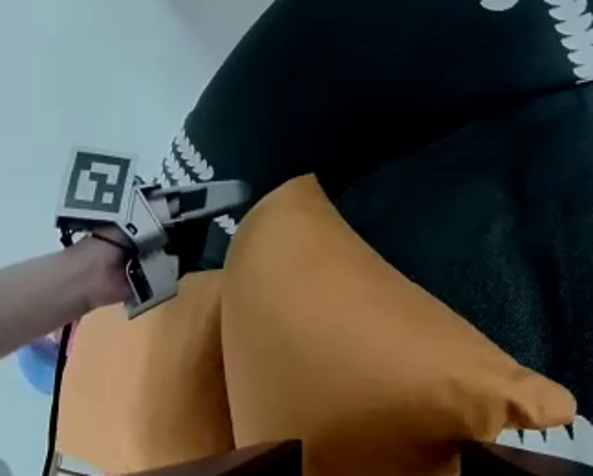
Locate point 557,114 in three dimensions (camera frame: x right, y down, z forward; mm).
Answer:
(249, -150, 205)

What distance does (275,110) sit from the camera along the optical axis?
42.6cm

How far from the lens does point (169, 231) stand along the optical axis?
0.940 ft

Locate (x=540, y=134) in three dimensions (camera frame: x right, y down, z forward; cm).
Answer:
(22.7, -12.1, 20.8)

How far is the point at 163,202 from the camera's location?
28.2 centimetres

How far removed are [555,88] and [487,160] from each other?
0.14m

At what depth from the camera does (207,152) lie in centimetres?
53.1

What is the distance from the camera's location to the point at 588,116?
0.565 ft

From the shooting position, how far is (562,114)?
199 millimetres

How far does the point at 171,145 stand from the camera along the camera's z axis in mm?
571

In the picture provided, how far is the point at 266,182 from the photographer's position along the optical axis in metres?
0.51

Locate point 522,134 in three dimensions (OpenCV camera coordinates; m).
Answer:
(0.220, -0.124, 0.228)

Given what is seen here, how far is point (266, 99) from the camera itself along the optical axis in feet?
1.39
